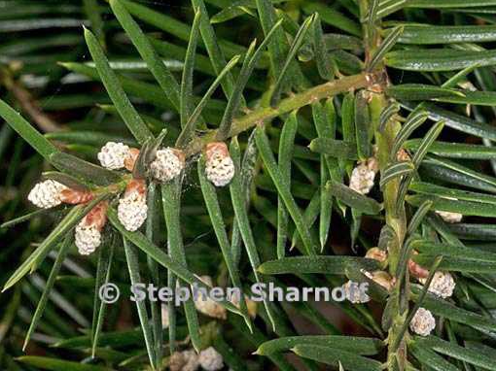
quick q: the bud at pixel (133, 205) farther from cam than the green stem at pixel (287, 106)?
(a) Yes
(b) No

b

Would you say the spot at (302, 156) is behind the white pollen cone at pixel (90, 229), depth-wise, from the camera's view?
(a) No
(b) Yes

b

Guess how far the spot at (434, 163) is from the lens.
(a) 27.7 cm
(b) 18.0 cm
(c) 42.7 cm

a

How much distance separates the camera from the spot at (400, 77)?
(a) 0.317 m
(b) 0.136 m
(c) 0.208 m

a

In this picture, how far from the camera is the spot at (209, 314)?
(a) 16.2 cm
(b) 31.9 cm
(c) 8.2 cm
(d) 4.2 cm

b

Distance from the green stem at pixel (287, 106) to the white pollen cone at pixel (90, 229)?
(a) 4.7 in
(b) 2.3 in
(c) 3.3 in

b

